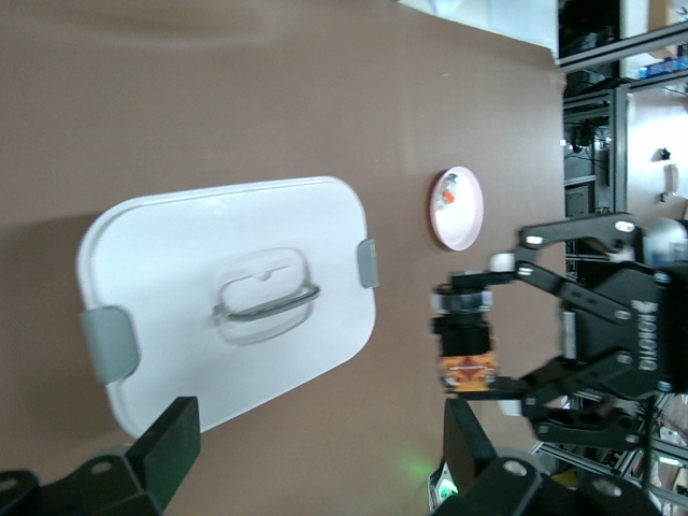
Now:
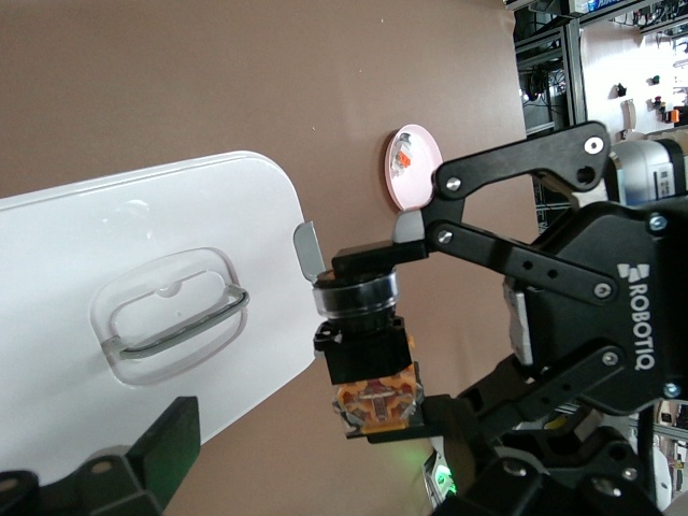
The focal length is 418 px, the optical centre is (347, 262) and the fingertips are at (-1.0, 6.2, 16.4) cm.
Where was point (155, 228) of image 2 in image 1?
[258, 228]
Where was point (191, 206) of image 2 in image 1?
[286, 215]
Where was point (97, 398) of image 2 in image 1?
[204, 348]
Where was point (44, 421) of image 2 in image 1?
[169, 359]
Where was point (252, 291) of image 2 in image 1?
[322, 287]
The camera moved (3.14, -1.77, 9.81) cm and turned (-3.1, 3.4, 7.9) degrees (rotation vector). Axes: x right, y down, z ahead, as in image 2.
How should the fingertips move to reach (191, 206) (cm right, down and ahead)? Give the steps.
Same point in image 1: (286, 215)
Lens distortion: small
Without the rotation = (286, 215) rotated by (3.1, -3.4, -7.9) degrees = (252, 202)
Shift in x = 252 - 191 = 61 px
Pixels from centre = 252 - 347 = -95 px
Depth = (focal length × move right - pixels from centre × move ahead) / shift = (418 × 3.14 - (-95) × 9.81) / 61 = (1312.52 - (-931.95)) / 61 = 2244.47 / 61 = 36.8 cm
Right of the camera = (x - centre x) × depth / focal length = (191 - 347) × 36.8 / 418 = -13.7 cm
Down from the camera = (y - centre y) × depth / focal length = (206 - 262) × 36.8 / 418 = -4.9 cm
Offset = (right, down, depth) - fingertips = (-13.7, -4.9, 36.8) - (-1.0, 6.2, 16.4) = (-12.7, -11.1, 20.4) cm
Between the fingers? no
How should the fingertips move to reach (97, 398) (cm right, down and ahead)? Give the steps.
Same point in image 1: (204, 348)
Lens distortion: small
Without the rotation = (204, 348) rotated by (3.1, -3.4, -7.9) degrees = (189, 347)
Shift in x = 189 - 97 = 92 px
Pixels from centre = 189 - 347 = -158 px
Depth = (focal length × move right - pixels from centre × move ahead) / shift = (418 × 3.14 - (-158) × 9.81) / 92 = (1312.52 - (-1549.98)) / 92 = 2862.5 / 92 = 31.1 cm
Right of the camera ≈ -18.8 cm
Down from the camera ≈ 10.2 cm
Offset = (right, down, depth) - fingertips = (-18.8, 10.2, 31.1) - (-1.0, 6.2, 16.4) = (-17.8, 4.0, 14.7) cm
Between the fingers? no
